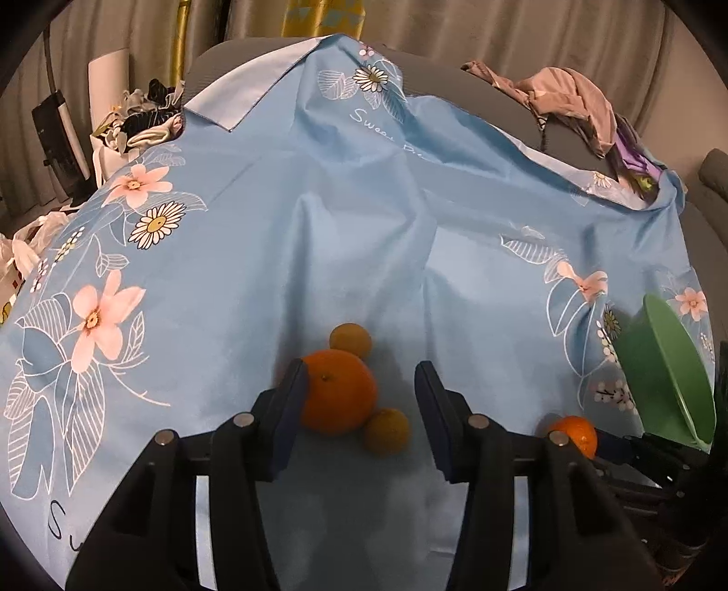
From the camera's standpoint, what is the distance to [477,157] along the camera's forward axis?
456mm

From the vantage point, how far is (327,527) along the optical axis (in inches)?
4.05

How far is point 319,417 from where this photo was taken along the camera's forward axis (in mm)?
121

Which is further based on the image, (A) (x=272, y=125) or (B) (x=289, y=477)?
(A) (x=272, y=125)

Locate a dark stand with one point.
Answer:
(54, 145)

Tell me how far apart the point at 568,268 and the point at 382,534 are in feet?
1.015

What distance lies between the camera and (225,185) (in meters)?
0.269

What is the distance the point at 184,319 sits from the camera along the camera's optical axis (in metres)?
0.161

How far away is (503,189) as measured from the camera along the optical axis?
17.34 inches

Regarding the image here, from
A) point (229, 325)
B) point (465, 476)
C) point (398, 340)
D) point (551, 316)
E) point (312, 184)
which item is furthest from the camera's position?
point (312, 184)

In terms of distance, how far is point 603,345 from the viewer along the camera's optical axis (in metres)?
0.183

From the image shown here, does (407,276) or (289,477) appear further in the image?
(407,276)

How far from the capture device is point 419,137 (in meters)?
0.432

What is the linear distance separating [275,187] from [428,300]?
0.673 feet

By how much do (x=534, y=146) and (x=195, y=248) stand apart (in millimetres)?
623

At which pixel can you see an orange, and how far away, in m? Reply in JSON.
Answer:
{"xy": [339, 392], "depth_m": 0.124}

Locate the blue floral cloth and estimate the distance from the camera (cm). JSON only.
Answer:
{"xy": [364, 237], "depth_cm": 21.6}

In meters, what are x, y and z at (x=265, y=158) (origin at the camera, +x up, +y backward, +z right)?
(0.186, -0.324, -0.134)

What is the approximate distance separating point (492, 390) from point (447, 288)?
9.4 cm

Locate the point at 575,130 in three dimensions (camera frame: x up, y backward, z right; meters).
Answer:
(0.399, -0.430, 0.502)
